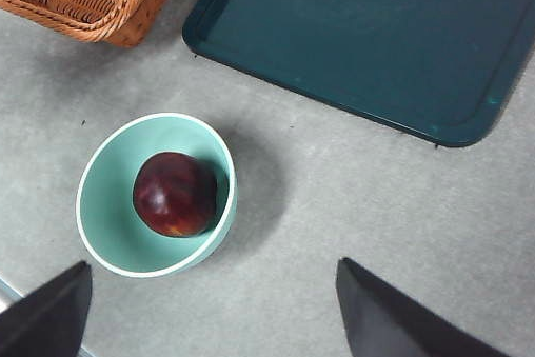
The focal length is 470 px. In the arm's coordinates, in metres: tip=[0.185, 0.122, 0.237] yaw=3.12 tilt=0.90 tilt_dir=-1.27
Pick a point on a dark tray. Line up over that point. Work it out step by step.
Dark tray: pixel (408, 31)
Where the gripper would land: (337, 351)
Error right in the picture ≈ 0.079 m
Error up in the picture ≈ 0.226 m
Picture right, in the arm's axes = (cos(yaw), sin(yaw)) = (cos(3.12), sin(3.12)) = (-1.000, 0.022)
Picture up, in the arm's axes = (-sin(yaw), cos(yaw)) = (-0.022, -1.000)
Move = error right × picture right + error up × picture up = 0.079 × (-1.000, 0.022) + 0.226 × (-0.022, -1.000) = (-0.084, -0.224) m
New position = tip + move = (0.185, 0.122) + (-0.084, -0.224) = (0.101, -0.102) m
Distance to move = √((-0.084)² + (-0.224)²) = 0.239 m
Lined up already (within 0.02 m)? 0.239 ≥ 0.02, so no
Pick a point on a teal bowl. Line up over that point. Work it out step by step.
Teal bowl: pixel (117, 238)
Where the gripper would land: (337, 351)
Error right in the picture ≈ -0.138 m
Error up in the picture ≈ 0.072 m
Picture right, in the arm's axes = (cos(yaw), sin(yaw)) = (cos(3.12), sin(3.12)) = (-1.000, 0.022)
Picture up, in the arm's axes = (-sin(yaw), cos(yaw)) = (-0.022, -1.000)
Move = error right × picture right + error up × picture up = -0.138 × (-1.000, 0.022) + 0.072 × (-0.022, -1.000) = (0.136, -0.075) m
New position = tip + move = (0.185, 0.122) + (0.136, -0.075) = (0.321, 0.047) m
Distance to move = √(0.136² + (-0.075)²) = 0.155 m
Lined up already (within 0.02 m)? 0.155 ≥ 0.02, so no
